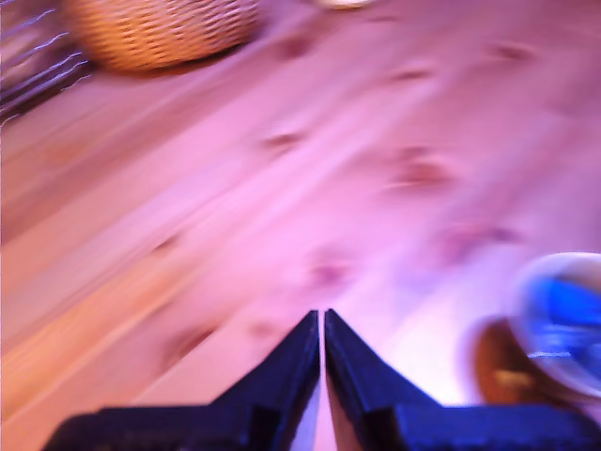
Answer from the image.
<question>Quick one: the cup at (563, 324) nearer the lens than the basket at (161, 34)? Reply YES or NO.</question>
<answer>YES.</answer>
<question>Looking at this photo, what's the depth of the spot at pixel (277, 239)?</question>
<answer>348 mm.</answer>
<question>Find the depth of the spot at pixel (556, 180).</question>
<answer>360 mm.</answer>
